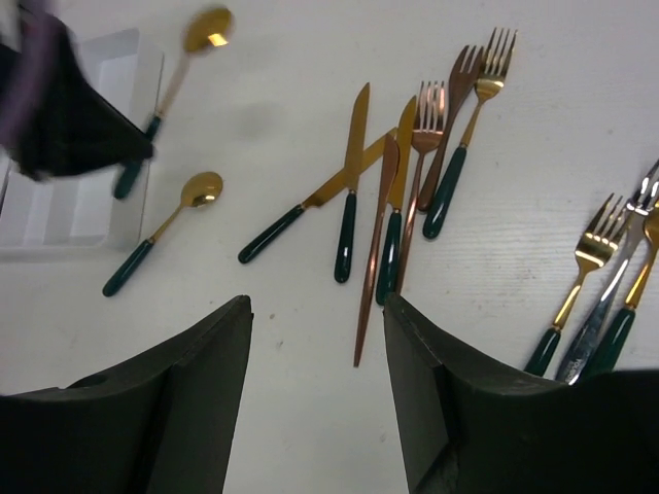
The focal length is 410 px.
(1) If the dark green handle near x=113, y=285 slid sideways at a constant speed, which way, right or left, would get it out of the photo sooner?
Solution: left
(2) Splitting the photo into two halves along a vertical line through the gripper, is the dark green handle missing from the left or right part?
Solution: right
